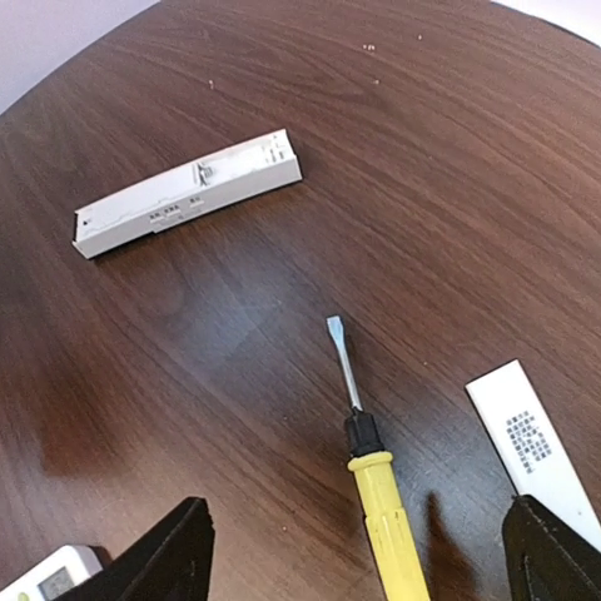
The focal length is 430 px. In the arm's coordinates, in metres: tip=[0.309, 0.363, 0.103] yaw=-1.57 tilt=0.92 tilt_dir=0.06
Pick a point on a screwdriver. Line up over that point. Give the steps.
Screwdriver: pixel (393, 551)
Where the gripper would land: (374, 519)
Gap right in the picture ≈ 0.007 m
Gap up in the picture ≈ -0.014 m
Picture right, in the arm's axes = (cos(yaw), sin(yaw)) = (cos(-1.57), sin(-1.57)) = (0.001, -1.000)
Picture up, in the arm's axes = (-sin(yaw), cos(yaw)) = (1.000, 0.001)
Move = gap right · picture right + gap up · picture up = 0.007 · (0.001, -1.000) + (-0.014) · (1.000, 0.001) = (-0.014, -0.007) m
Goal = tip + move = (0.309, 0.363) + (-0.014, -0.007) = (0.295, 0.356) m
Distance to move = √((-0.014)² + (-0.007)²) = 0.016 m
Lined up to begin with (within 0.02 m)? 0.016 < 0.02, so yes
